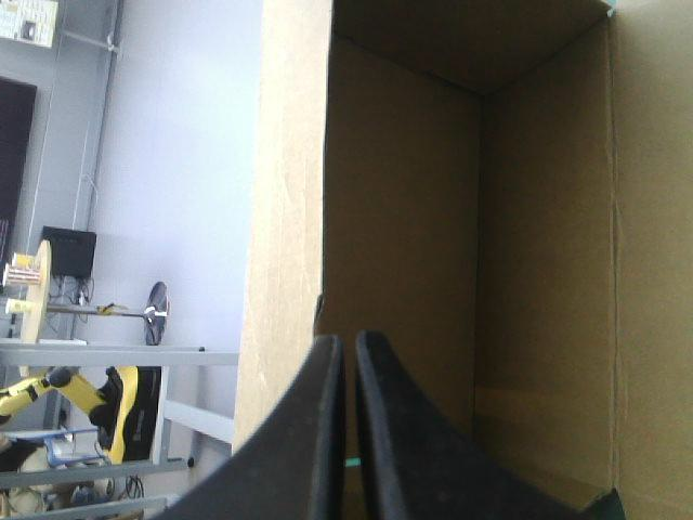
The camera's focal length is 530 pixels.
- In this picture, how far from the camera is the point at (x=195, y=147) (m)?
= 3.01
- How far away from the viewer does the point at (x=193, y=102) sit (m)?
= 3.13
- Find the distance between the point at (x=154, y=220) and the camera. [m]
= 3.36
- Quick one: depth of the point at (x=231, y=52) (m)?
= 2.81
- Does the point at (x=25, y=218) appear closer to the camera than the point at (x=167, y=199) in this picture?
= No.
